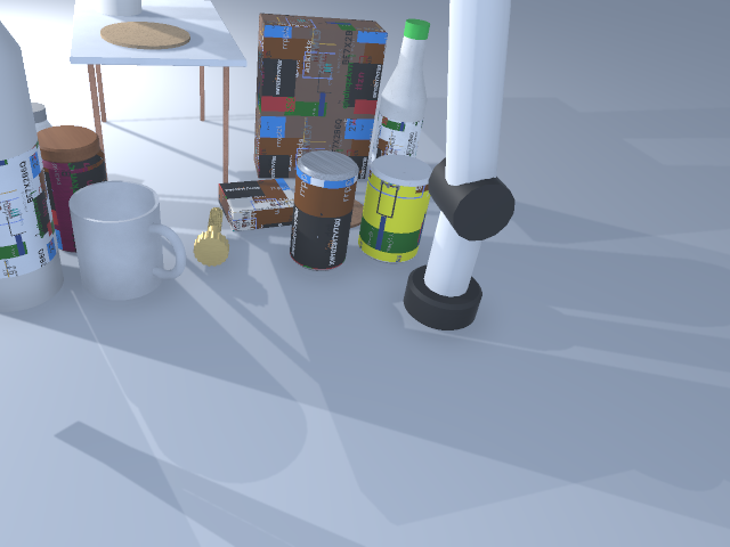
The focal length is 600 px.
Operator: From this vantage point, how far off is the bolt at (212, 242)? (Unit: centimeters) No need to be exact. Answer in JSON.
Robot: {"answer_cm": 64}
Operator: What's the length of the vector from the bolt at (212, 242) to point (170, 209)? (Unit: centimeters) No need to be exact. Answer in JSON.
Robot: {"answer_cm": 14}
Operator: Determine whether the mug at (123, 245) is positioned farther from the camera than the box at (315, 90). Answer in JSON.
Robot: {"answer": false}
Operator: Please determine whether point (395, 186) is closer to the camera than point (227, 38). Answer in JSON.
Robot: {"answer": true}
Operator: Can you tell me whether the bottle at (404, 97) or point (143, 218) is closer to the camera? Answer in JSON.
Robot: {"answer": "point (143, 218)"}
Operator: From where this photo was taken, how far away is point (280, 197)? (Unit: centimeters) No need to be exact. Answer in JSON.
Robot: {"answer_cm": 75}
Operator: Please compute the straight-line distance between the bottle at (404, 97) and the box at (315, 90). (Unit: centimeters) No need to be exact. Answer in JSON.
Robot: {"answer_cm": 12}
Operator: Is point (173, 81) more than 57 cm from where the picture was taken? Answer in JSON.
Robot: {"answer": true}
